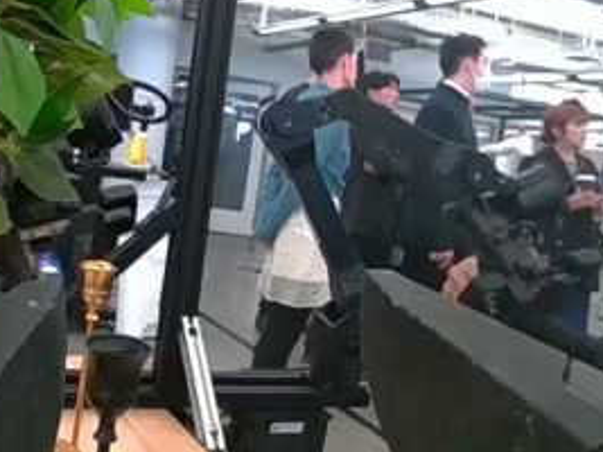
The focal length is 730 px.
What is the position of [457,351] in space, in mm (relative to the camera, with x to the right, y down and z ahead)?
(16, 13, 84)

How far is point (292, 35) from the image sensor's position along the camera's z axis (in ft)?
15.338

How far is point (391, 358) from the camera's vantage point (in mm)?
99

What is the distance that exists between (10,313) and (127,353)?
0.243 m

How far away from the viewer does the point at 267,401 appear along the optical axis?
879 millimetres

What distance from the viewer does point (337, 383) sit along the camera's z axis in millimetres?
944

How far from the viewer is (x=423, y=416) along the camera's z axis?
0.092 m

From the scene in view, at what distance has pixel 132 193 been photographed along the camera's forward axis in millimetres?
677

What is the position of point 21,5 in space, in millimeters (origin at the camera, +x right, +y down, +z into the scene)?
(-97, -77, 238)

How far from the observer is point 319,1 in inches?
184.11

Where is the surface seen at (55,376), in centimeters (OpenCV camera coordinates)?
(-3.2, 2.0, 9.2)

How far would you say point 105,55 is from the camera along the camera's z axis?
27.3cm

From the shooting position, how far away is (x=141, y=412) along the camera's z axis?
0.804 metres
